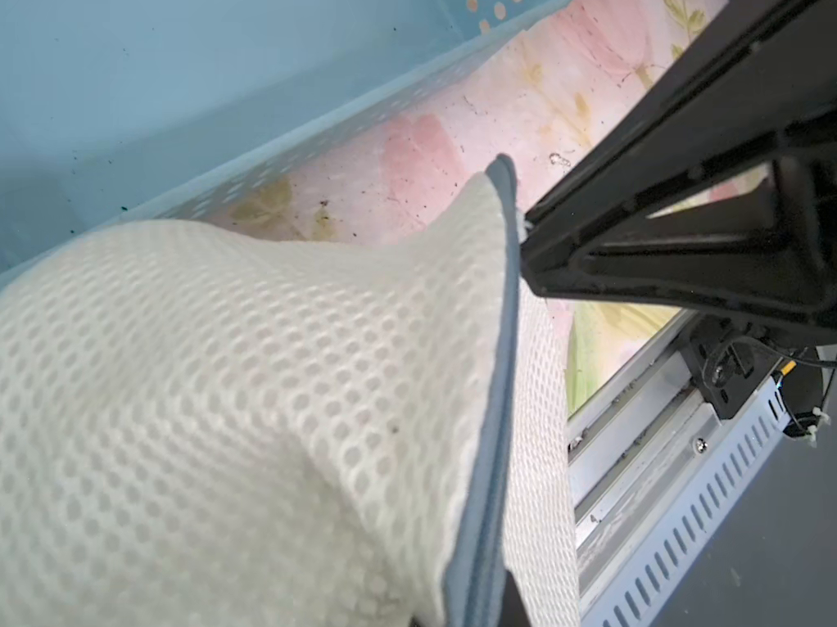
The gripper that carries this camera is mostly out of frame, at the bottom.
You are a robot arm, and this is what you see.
Q1. Looking down the gripper's axis, how far ahead of the tips is the blue perforated basket at 70,19? In centimeters, please. Return JSON.
A1. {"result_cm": 21}

Q2. how much to nudge the hand left or right for the blue perforated basket at 70,19
In centimeters, please. Return JSON. Use signs: + is right.
A2. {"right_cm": -17}

Q3. vertical gripper-frame offset to the blue perforated basket at 70,19? In centimeters, please. Return JSON. Positive means up.
A3. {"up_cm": 8}

